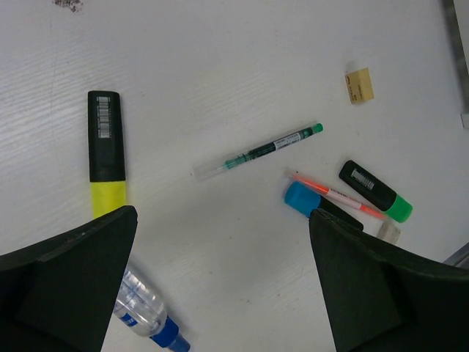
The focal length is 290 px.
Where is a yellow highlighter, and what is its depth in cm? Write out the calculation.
Location: (105, 116)
Edge pixels: (88, 154), (123, 153)
Size in pixels = sqrt((123 - 88)^2 + (154 - 153)^2) = 35 px
Real size: about 2.7 cm
Distance from the camera = focal length * real size / size in pixels = 290 * 2.7 / 35 = 22.4 cm
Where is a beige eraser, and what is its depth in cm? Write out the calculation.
Location: (359, 81)
Edge pixels: (356, 71), (363, 102)
Size in pixels = sqrt((363 - 356)^2 + (102 - 71)^2) = 32 px
Real size: about 3.2 cm
Distance from the camera = focal length * real size / size in pixels = 290 * 3.2 / 32 = 29.0 cm
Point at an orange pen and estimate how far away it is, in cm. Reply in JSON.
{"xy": [334, 194], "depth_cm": 30.8}
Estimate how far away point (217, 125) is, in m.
0.27
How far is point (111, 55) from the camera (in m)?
0.23
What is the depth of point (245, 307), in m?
0.30
